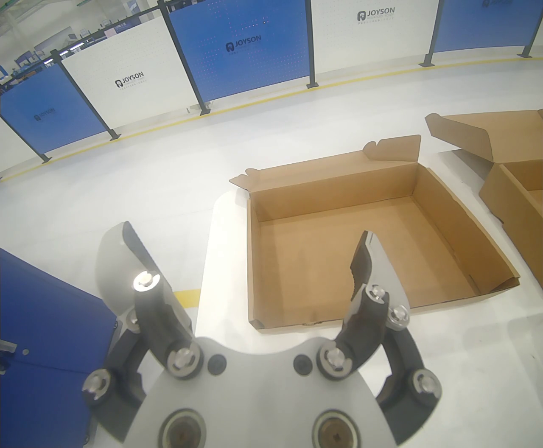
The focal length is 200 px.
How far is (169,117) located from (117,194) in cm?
169.6

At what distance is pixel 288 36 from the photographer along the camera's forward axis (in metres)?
2.335

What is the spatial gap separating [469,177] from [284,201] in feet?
1.248

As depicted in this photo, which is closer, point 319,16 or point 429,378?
point 429,378

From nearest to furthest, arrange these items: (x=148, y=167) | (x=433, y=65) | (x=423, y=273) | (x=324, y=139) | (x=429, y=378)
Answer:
(x=429, y=378)
(x=423, y=273)
(x=324, y=139)
(x=148, y=167)
(x=433, y=65)

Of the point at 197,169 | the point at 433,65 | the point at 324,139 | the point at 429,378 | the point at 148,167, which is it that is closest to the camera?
the point at 429,378

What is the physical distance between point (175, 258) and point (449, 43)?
161.28 inches

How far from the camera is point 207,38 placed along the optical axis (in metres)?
2.323

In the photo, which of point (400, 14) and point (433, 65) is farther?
point (433, 65)

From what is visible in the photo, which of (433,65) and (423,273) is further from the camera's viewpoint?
(433,65)

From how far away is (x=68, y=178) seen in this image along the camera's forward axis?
8.775ft

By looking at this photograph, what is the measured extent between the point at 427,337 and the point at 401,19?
11.520ft

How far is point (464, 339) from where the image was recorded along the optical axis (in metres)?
0.234

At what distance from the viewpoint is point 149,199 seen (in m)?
1.942

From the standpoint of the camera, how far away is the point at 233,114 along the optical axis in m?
2.780

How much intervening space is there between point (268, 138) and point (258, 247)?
2.028 metres

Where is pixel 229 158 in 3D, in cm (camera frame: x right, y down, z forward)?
(-34.9, -68.0, 208.7)

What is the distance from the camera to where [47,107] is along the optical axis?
274.9 centimetres

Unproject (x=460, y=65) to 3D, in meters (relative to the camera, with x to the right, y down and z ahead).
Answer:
(2.615, -2.093, 2.388)

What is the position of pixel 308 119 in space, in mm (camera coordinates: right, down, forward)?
(499, -1168, 2237)

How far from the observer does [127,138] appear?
306.0 centimetres

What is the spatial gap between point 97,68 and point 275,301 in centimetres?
378.8

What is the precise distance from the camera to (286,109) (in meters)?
2.521
